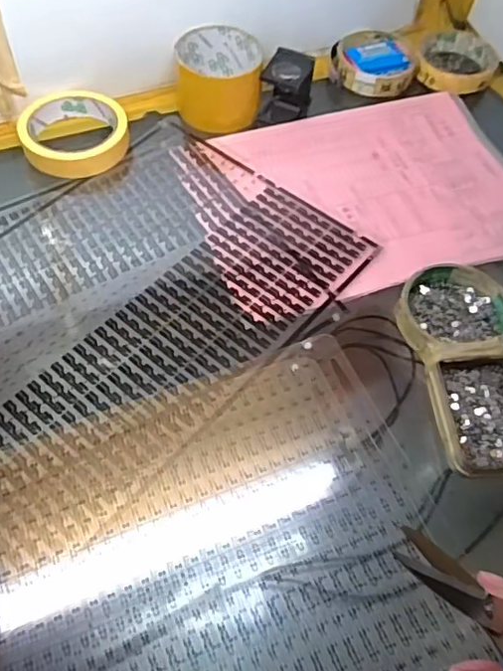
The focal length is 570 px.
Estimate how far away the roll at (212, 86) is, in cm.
53.0
